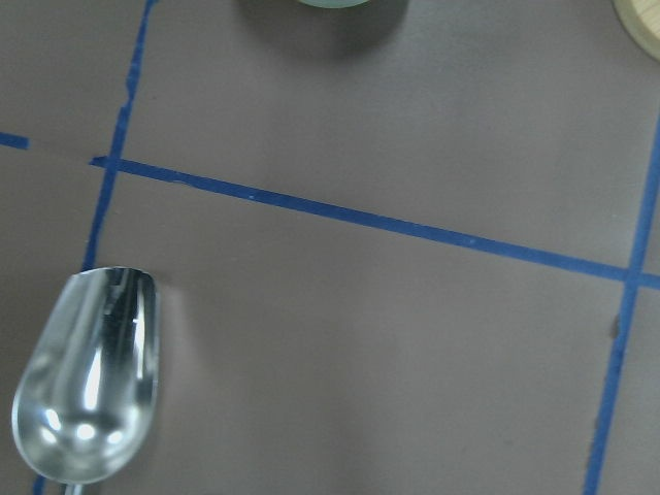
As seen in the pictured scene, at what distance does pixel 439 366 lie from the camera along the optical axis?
35.5cm

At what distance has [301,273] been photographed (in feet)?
1.190

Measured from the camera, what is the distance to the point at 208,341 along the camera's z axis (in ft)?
1.198

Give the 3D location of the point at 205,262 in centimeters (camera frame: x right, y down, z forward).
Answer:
(-9.7, 1.3, 36.7)

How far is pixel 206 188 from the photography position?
36.9 cm

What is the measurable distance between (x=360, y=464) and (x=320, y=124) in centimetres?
25.8

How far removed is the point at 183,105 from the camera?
373mm

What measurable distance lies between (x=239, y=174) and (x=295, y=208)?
0.167ft

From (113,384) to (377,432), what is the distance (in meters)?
0.196

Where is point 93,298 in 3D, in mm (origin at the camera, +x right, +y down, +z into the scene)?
(-175, 39, 351)

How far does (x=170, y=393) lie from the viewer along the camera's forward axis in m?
0.366

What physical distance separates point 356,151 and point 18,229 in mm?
275

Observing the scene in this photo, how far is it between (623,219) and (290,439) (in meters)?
0.297

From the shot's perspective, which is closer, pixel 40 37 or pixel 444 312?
pixel 444 312

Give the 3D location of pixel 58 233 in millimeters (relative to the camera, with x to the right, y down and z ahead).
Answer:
(-215, -10, 376)

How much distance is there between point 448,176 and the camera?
1.177 feet

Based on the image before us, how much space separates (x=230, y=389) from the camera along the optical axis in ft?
1.192

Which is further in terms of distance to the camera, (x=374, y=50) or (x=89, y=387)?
(x=374, y=50)

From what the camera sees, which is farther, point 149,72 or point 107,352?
point 149,72

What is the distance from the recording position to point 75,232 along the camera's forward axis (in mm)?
375

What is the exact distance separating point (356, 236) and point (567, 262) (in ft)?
0.515
